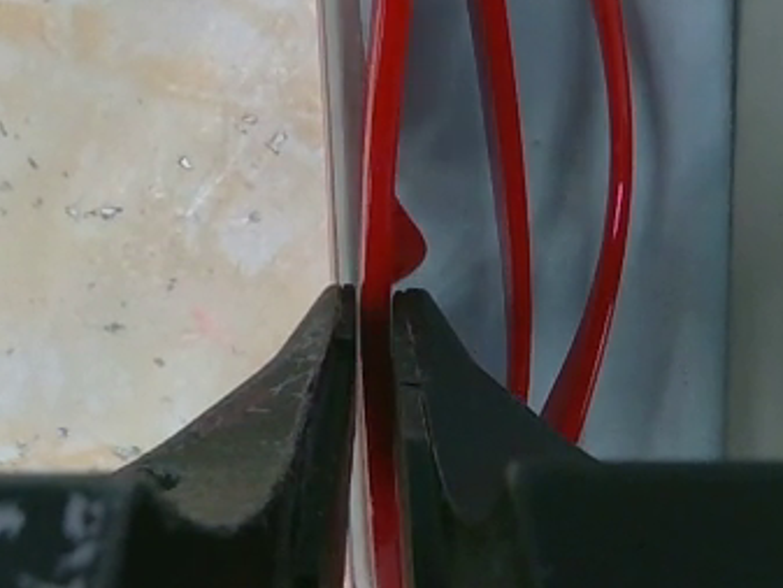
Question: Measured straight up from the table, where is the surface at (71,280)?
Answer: It's 0.0 inches up.

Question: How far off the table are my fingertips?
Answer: The drop is 1.3 inches.

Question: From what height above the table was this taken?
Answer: The camera is at 6.8 inches.

